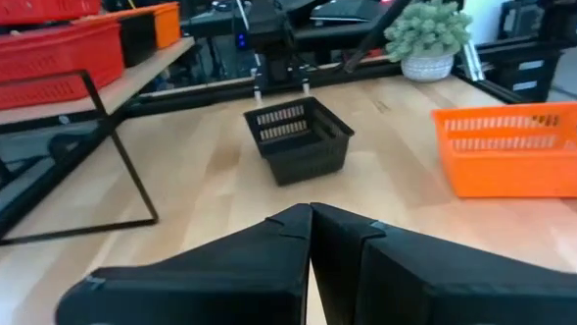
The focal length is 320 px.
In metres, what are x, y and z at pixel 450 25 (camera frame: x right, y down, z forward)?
(0.291, -0.247, 0.575)

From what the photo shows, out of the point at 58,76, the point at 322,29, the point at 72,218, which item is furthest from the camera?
the point at 322,29

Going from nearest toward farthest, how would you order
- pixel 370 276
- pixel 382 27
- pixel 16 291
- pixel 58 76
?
1. pixel 370 276
2. pixel 58 76
3. pixel 16 291
4. pixel 382 27

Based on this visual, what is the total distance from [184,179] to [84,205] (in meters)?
0.138

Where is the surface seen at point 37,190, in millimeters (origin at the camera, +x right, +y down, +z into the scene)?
(-369, 42, 453)

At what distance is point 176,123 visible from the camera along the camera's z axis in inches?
25.38

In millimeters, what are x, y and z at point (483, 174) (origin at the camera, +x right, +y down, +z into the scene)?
(193, 12, 317)

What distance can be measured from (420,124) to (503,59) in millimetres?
368

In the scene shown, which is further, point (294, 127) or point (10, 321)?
point (294, 127)

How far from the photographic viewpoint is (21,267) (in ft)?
1.095

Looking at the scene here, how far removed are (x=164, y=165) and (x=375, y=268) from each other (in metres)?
0.483

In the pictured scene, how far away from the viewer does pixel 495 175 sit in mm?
315

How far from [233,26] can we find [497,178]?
3.058 feet

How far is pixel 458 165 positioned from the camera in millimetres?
319

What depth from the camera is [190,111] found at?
701 millimetres

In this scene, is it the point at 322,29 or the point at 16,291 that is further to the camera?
the point at 322,29

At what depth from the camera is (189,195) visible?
40.9 cm

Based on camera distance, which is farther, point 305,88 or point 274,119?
point 305,88

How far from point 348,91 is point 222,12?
0.668 m

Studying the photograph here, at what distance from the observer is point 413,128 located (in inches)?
19.00

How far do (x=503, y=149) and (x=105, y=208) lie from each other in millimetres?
522

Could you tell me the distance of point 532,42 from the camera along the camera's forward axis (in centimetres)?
69.5

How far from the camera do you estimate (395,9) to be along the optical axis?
638 millimetres
